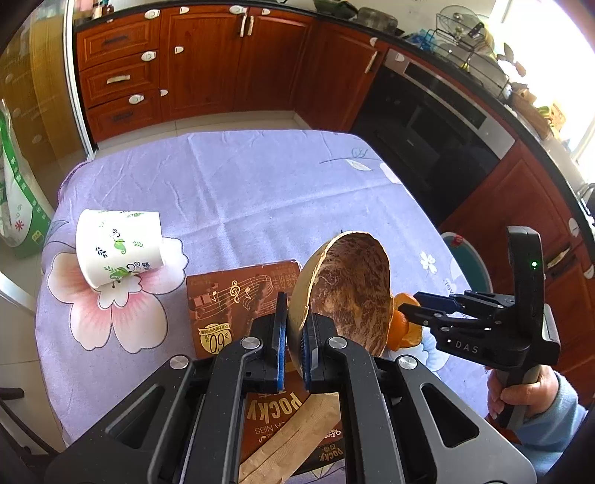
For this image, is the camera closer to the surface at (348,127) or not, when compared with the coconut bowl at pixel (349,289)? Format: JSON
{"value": false}
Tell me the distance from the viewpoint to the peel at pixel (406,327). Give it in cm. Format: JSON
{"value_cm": 19.7}
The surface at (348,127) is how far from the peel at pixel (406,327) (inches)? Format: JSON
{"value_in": 40.4}
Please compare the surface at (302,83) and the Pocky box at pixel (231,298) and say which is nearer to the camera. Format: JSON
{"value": "Pocky box at pixel (231,298)"}
